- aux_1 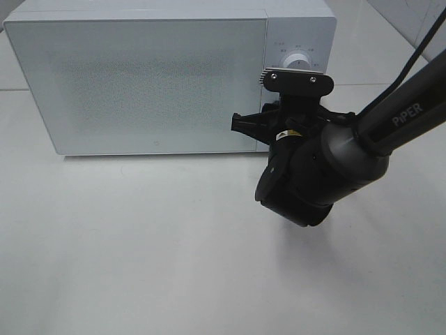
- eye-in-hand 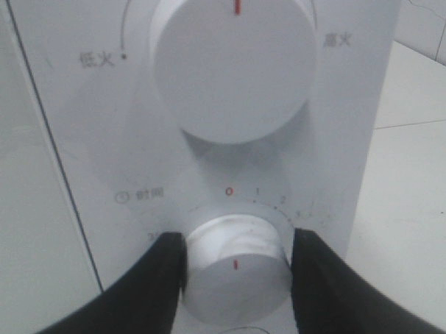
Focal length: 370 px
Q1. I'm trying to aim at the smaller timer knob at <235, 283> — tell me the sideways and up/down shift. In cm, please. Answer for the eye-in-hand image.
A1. left: 0.0, down: 0.5

